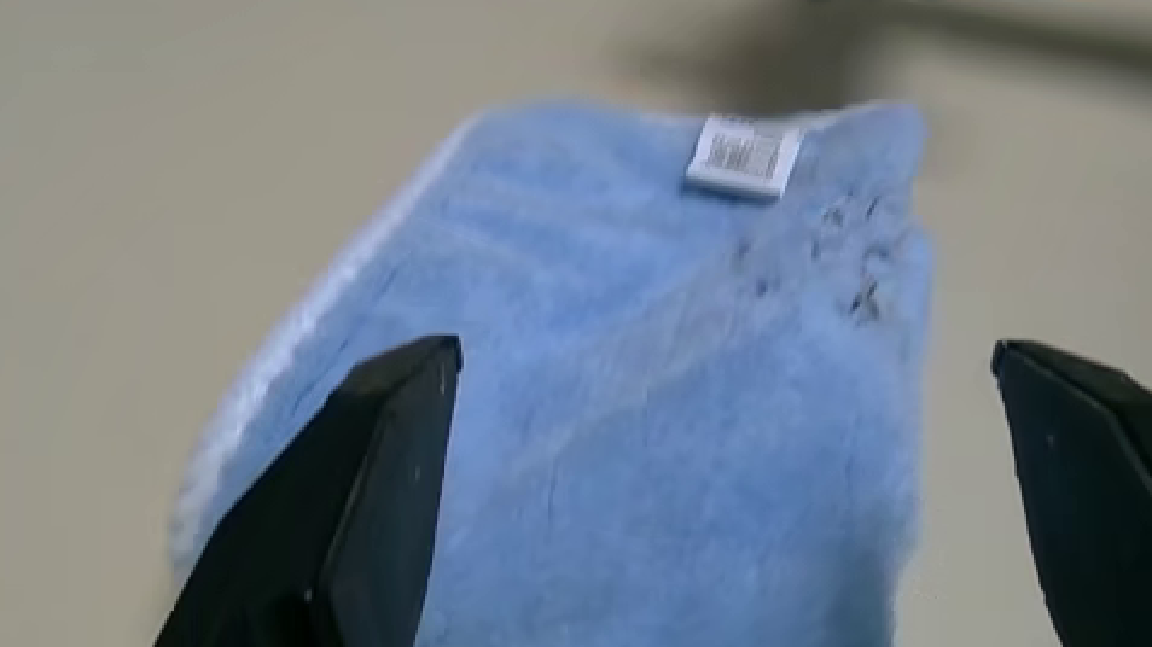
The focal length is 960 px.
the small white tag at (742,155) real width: 2.8 cm
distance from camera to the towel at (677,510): 18.5 cm
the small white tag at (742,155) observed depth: 27.0 cm
